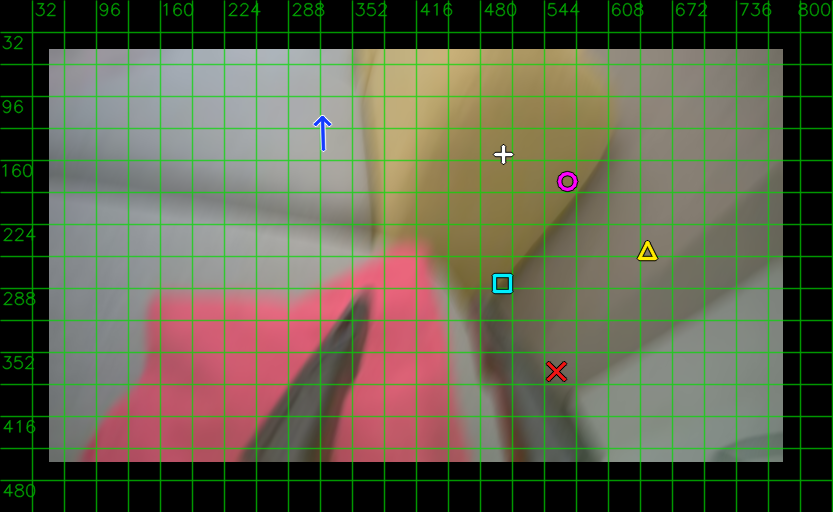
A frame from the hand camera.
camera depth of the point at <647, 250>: 40 centimetres
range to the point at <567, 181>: 45 centimetres
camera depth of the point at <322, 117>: 72 centimetres
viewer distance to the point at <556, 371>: 53 centimetres
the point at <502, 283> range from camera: 65 centimetres
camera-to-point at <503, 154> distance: 41 centimetres
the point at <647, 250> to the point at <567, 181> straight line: 16 centimetres
